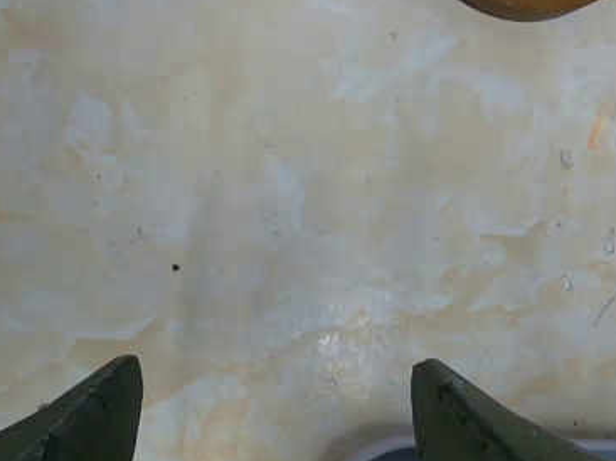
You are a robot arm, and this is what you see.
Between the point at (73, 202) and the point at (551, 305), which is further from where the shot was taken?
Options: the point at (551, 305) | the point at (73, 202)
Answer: the point at (551, 305)
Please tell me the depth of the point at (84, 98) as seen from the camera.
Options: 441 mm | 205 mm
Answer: 205 mm
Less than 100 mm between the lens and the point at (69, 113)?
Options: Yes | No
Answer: No
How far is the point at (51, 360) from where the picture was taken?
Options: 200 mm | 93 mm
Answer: 200 mm
